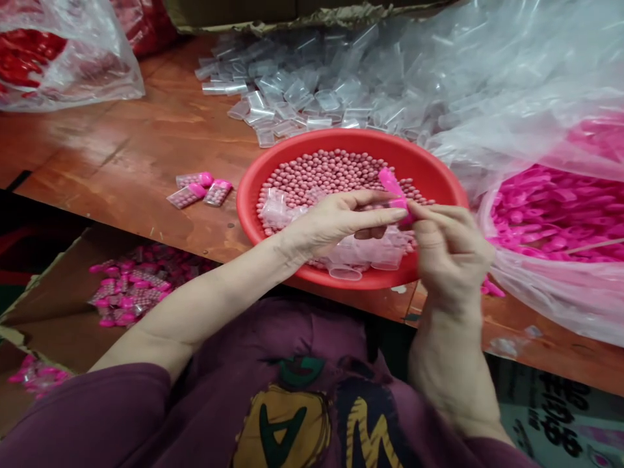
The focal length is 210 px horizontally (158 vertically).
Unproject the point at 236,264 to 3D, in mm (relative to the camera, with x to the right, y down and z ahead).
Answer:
(-83, 44, 218)

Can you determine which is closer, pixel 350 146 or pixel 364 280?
pixel 364 280

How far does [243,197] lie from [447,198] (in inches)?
12.23

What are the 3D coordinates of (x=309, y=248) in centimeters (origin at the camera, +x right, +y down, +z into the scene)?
(-0.4, 2.0, 21.5)

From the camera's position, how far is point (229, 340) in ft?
1.063

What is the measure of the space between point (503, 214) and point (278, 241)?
0.482 meters

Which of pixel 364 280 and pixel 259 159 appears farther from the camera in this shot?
pixel 259 159

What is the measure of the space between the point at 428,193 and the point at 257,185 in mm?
285

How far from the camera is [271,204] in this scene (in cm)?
32.7

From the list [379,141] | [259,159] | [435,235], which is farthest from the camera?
[379,141]

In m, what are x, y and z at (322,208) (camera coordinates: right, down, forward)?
(0.010, -0.034, 0.212)

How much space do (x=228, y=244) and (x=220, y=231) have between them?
0.125 feet

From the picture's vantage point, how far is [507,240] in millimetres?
399

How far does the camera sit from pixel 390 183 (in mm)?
212

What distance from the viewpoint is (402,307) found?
1.252 feet

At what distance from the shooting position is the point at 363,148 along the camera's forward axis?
36.8cm

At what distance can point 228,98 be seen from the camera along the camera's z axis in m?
0.484

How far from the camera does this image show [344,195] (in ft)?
0.731

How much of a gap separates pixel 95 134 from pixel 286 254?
0.598m

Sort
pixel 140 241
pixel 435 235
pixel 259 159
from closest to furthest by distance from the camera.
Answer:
pixel 435 235, pixel 259 159, pixel 140 241

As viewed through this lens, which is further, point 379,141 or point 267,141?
point 267,141

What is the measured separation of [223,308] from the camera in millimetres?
215

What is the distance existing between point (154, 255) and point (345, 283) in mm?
688
